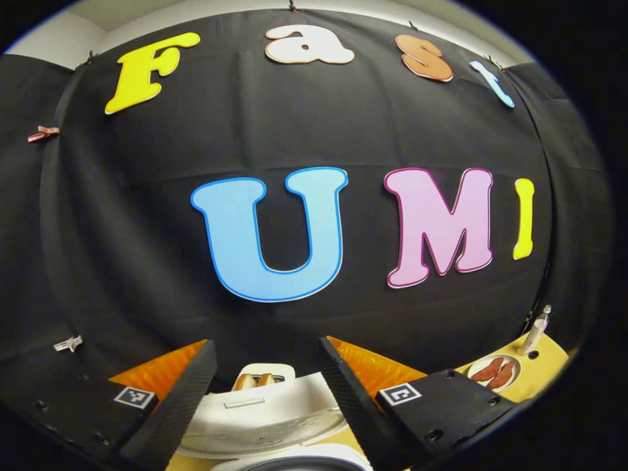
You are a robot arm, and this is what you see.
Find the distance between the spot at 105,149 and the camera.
0.369 metres
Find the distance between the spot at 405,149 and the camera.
0.481 metres
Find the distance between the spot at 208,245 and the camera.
0.448 metres
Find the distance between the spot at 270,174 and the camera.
0.451 metres
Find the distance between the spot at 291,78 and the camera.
0.435 metres
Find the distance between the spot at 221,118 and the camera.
0.422 metres
